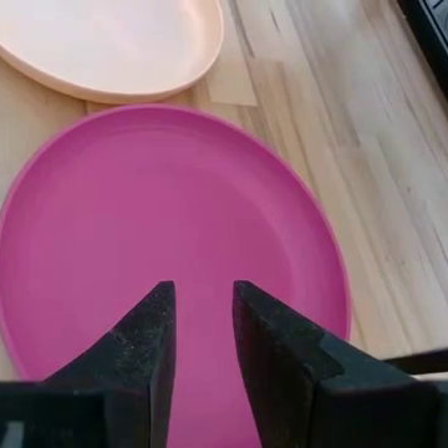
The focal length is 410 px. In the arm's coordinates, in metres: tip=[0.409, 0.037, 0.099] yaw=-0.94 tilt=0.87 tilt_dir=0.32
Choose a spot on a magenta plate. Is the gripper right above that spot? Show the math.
Magenta plate: at (154, 198)
Going straight down, the gripper lands at: (118, 355)
Gap right in the picture ≈ 0.015 m
Gap up in the picture ≈ 0.090 m
Picture right, in the arm's axes = (cos(yaw), sin(yaw)) = (cos(-0.94), sin(-0.94)) = (0.590, -0.808)
Picture up, in the arm's axes = (-sin(yaw), cos(yaw)) = (0.808, 0.590)
Move = gap right × picture right + gap up × picture up = 0.015 × (0.590, -0.808) + 0.090 × (0.808, 0.590) = (0.082, 0.041) m
New position = tip + move = (0.409, 0.037) + (0.082, 0.041) = (0.491, 0.078) m
Distance to move = √(0.082² + 0.041²) = 0.092 m
Lined up (within 0.02 m)? 0.092 ≥ 0.02, so no
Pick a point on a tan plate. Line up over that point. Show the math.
Tan plate: at (118, 51)
Going straight down, the gripper lands at: (118, 355)
Gap right in the picture ≈ -0.014 m
Gap up in the picture ≈ 0.202 m
Picture right, in the arm's axes = (cos(yaw), sin(yaw)) = (cos(-0.94), sin(-0.94)) = (0.590, -0.808)
Picture up, in the arm's axes = (-sin(yaw), cos(yaw)) = (0.808, 0.590)
Move = gap right × picture right + gap up × picture up = -0.014 × (0.590, -0.808) + 0.202 × (0.808, 0.590) = (0.155, 0.130) m
New position = tip + move = (0.409, 0.037) + (0.155, 0.130) = (0.564, 0.167) m
Distance to move = √(0.155² + 0.130²) = 0.202 m
Lined up before the move (within 0.02 m)? 0.202 ≥ 0.02, so no
